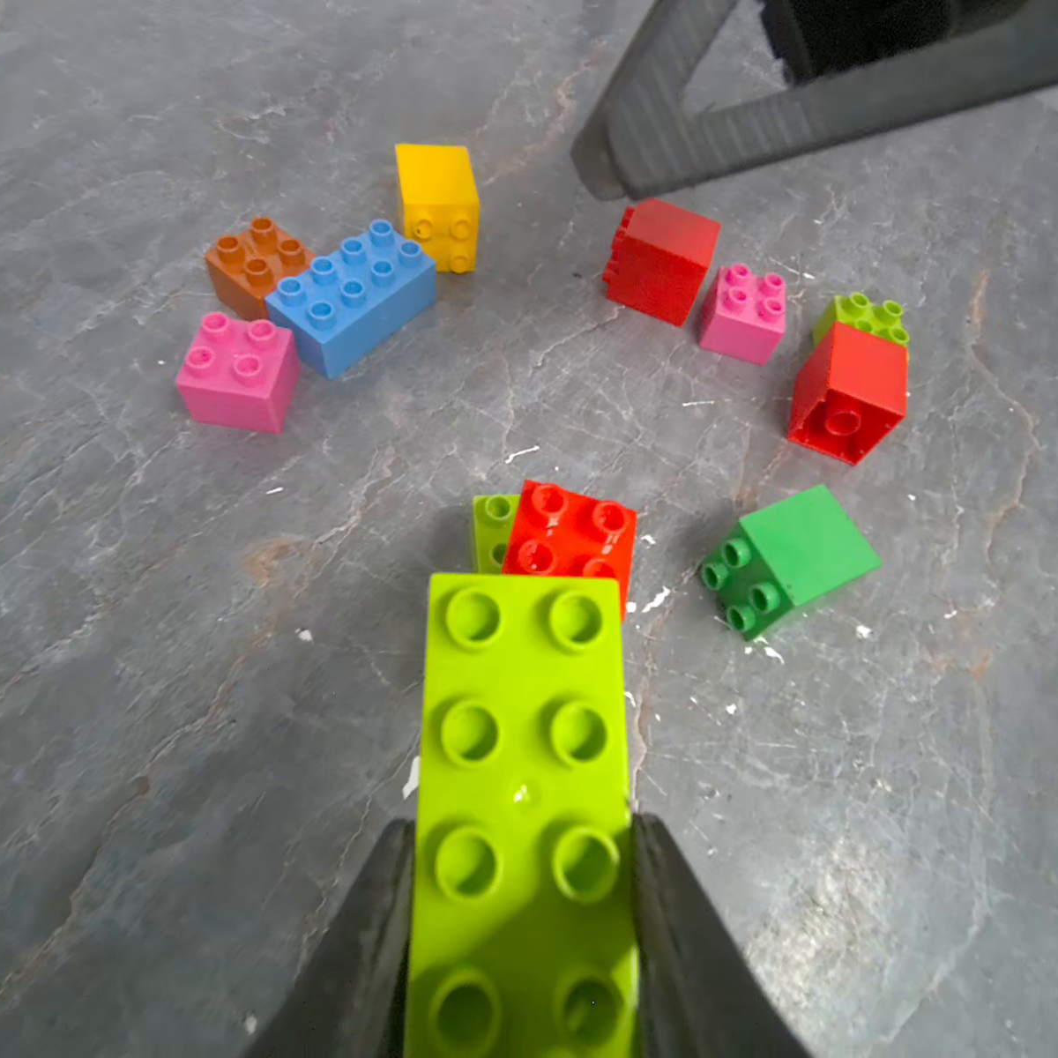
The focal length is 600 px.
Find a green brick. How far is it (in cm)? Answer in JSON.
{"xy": [524, 949], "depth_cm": 8.0}
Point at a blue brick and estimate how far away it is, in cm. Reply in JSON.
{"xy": [365, 288], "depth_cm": 23.0}
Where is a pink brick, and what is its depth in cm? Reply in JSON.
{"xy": [236, 380], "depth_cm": 20.6}
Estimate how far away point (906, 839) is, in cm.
18.6
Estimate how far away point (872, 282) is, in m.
0.318
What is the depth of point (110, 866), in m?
0.155
